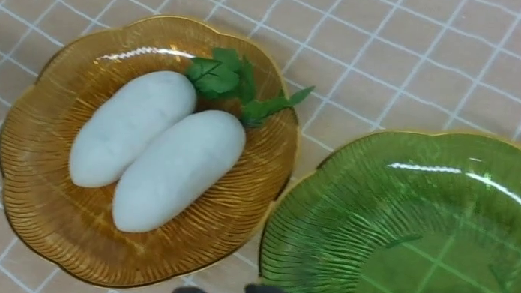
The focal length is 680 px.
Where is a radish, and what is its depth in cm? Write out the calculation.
Pixel: (153, 102)
Edges: (70, 177), (183, 75)
Size in pixels = √((183 - 70)² + (177 - 75)²) = 152 px
True size ≈ 11.2 cm
Depth = focal length · true size / size in pixels = 680 · 11.2 / 152 = 50.1 cm
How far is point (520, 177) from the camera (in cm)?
45.5
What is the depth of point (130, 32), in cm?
54.9
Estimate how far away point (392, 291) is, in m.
0.443
